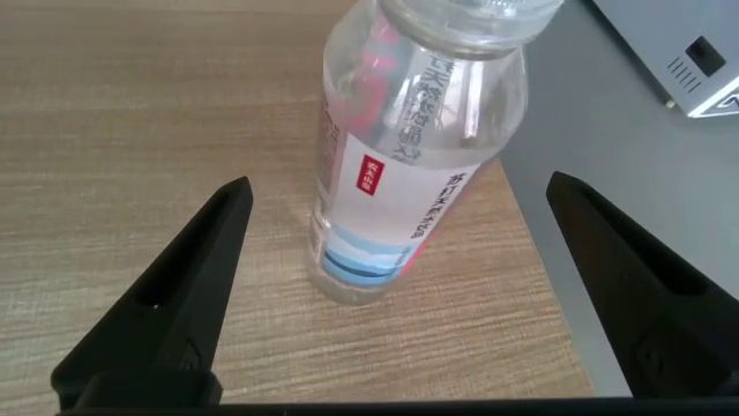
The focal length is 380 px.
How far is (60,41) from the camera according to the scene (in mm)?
266

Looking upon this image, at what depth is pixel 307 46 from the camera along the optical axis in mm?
307

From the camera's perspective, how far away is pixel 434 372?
202 millimetres

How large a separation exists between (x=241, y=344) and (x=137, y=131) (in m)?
0.15

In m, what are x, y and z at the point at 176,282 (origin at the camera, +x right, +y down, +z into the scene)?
(-0.041, 0.017, 0.081)

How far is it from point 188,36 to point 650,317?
328mm

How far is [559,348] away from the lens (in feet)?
0.73

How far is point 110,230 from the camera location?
208mm

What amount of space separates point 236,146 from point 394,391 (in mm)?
178

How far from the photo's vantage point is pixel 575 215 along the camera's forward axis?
0.349 feet

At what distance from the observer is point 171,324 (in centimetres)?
6.9

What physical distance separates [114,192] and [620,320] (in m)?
0.25

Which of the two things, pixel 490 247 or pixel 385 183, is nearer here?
pixel 385 183

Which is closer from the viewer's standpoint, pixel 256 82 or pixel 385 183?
pixel 385 183

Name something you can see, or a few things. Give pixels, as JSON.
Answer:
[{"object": "water bottle", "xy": [404, 150]}]

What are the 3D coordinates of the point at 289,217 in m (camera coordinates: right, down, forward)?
(-0.046, 0.008, 0.231)

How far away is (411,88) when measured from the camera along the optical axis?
0.08 meters

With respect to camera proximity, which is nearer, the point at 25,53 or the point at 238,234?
the point at 238,234
